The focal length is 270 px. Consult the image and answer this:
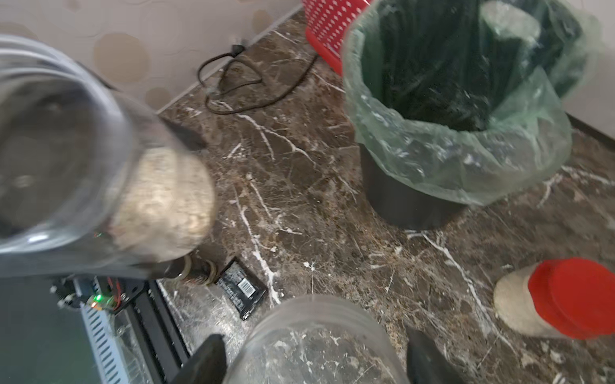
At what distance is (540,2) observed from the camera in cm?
24.8

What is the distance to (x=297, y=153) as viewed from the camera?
0.530 metres

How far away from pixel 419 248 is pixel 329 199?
16.4 centimetres

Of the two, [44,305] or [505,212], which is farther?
[44,305]

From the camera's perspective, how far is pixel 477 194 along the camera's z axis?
201 mm

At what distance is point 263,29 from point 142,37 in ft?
1.009

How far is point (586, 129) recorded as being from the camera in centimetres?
44.4

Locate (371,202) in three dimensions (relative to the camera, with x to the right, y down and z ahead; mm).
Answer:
(109, 17, 446)

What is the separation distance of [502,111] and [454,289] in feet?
0.843

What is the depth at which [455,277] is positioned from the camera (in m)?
0.386

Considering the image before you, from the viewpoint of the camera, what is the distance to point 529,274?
0.284 metres

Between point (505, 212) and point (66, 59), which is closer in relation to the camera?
point (66, 59)

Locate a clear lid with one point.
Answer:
[315, 372]

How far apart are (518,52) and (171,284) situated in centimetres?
57.8

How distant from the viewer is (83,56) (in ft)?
1.830

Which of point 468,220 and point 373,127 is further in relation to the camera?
point 468,220

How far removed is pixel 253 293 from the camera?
42.4 cm

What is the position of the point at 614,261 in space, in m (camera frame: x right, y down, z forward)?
(0.426, 0.090, 0.354)
